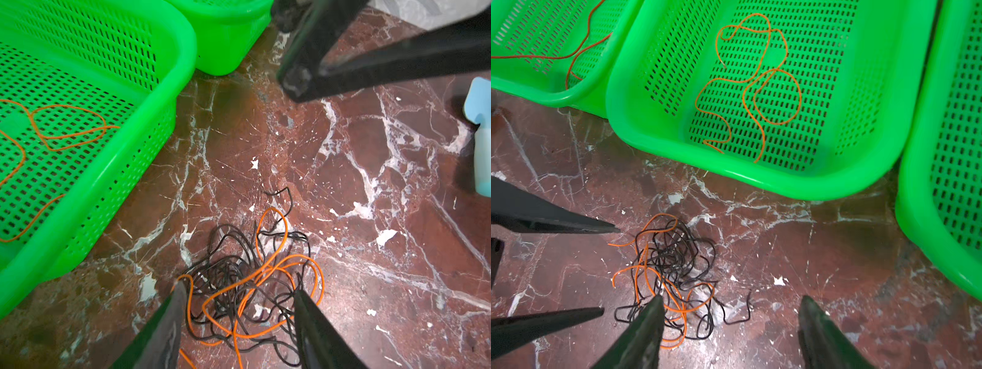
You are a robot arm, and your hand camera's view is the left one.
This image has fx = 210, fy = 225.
Estimate the distance from the camera to the surface at (422, 157). (in centimetres)
27.4 centimetres
Of the surface at (46, 38) and the surface at (219, 297), which has the smaller depth?
The surface at (219, 297)
At what distance from the camera does the surface at (448, 141) appear? (in centimetres)
28.9 centimetres
The surface at (239, 224) is how far from the camera? (in centimetres)
21.2 centimetres
Checking: how far is the surface at (12, 203) from my camera right now? (in centimetres)
18.8 centimetres
Find the real distance, not the image one, between the surface at (186, 292) and the surface at (422, 157). (in centimetres)
32.0 centimetres
What depth does the camera see the surface at (186, 292) at? (in centimetres)
18.3 centimetres
